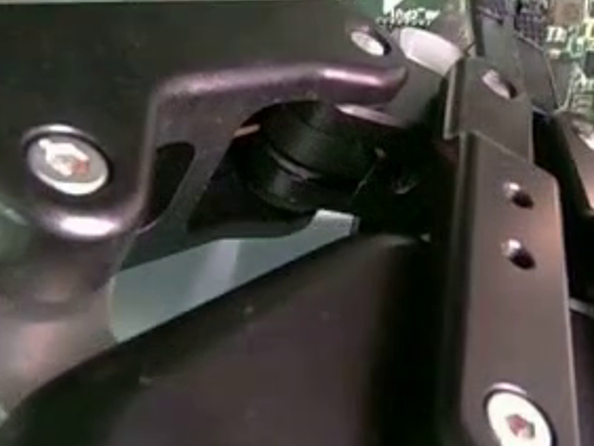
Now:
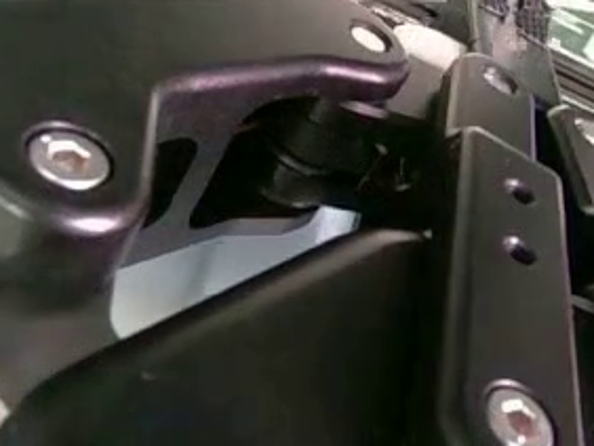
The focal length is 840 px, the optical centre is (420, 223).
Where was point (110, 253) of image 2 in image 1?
on the gripper
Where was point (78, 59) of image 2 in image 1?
on the gripper
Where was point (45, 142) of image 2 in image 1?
on the gripper
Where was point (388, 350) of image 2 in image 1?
on the gripper
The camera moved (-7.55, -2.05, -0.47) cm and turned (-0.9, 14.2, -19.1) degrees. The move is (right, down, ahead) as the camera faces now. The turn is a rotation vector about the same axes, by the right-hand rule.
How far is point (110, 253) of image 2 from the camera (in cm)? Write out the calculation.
In image 1: it moves with the camera, so can't triangulate
Depth ≈ 7.6 cm
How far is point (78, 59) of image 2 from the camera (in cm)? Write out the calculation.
In image 1: it moves with the camera, so can't triangulate
Depth ≈ 8.7 cm
